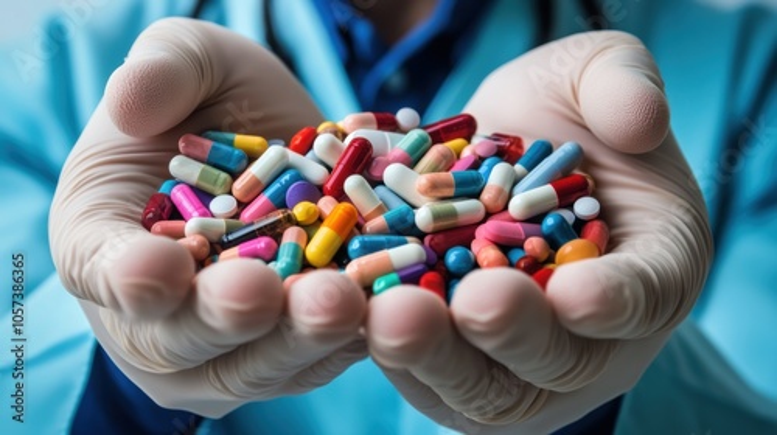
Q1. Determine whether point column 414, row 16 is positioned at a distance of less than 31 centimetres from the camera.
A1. No

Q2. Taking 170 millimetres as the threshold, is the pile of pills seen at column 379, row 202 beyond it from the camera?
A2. Yes

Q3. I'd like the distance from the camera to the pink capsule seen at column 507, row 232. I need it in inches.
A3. 13.1 inches

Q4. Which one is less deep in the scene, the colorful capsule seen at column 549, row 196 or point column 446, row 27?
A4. The colorful capsule seen at column 549, row 196

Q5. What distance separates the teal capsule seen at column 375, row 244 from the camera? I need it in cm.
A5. 32.4 centimetres

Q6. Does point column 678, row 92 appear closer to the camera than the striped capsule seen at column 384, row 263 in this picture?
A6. No

